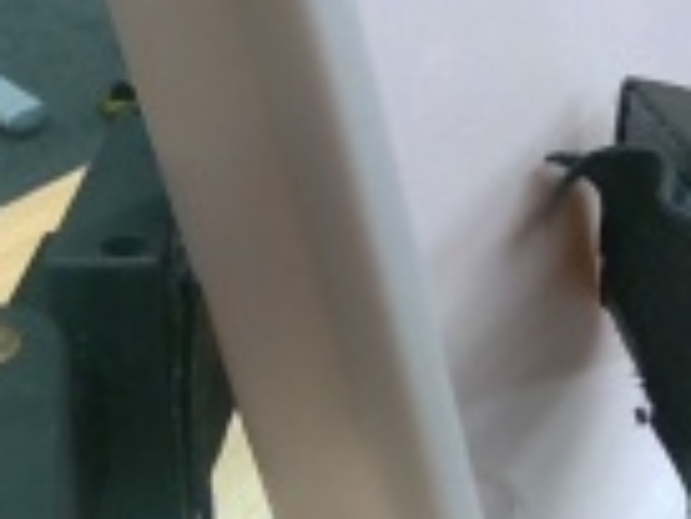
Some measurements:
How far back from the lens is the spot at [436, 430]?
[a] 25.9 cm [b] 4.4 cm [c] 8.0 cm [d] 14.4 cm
[c]
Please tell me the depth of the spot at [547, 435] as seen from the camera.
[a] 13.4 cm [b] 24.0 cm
[a]
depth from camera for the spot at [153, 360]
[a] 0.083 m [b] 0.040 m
[a]
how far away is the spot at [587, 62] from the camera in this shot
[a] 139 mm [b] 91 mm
[a]
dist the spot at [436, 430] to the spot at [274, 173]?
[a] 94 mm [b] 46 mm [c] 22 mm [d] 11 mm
[c]
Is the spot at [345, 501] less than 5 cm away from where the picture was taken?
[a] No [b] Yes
[a]
